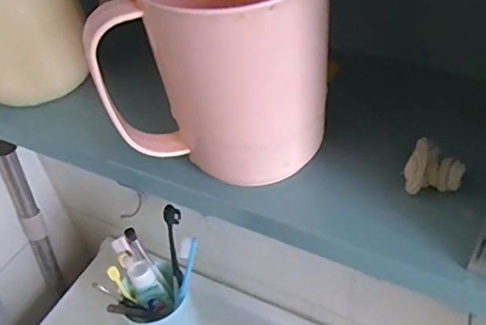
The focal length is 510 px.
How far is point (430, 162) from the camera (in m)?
0.223
